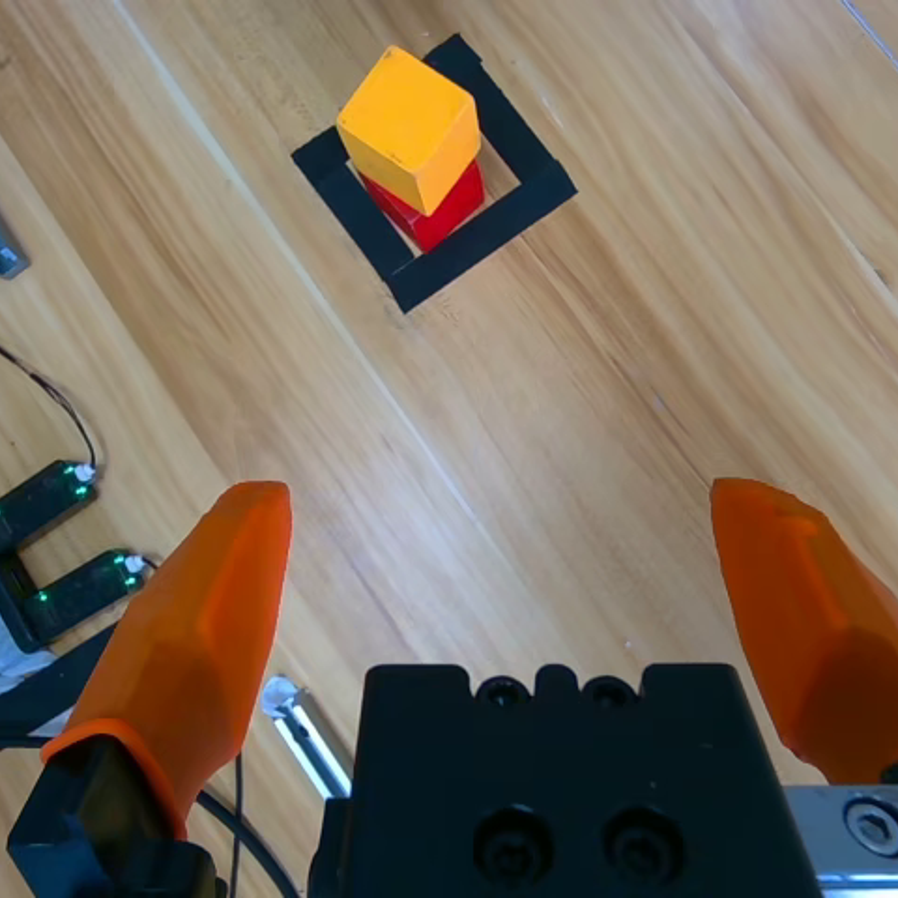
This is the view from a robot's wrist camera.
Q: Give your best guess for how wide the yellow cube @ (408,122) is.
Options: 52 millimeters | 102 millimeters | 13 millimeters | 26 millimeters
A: 52 millimeters
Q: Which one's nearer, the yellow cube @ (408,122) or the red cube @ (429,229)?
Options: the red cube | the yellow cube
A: the yellow cube
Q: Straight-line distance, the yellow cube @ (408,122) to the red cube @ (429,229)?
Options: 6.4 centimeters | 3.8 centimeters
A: 6.4 centimeters
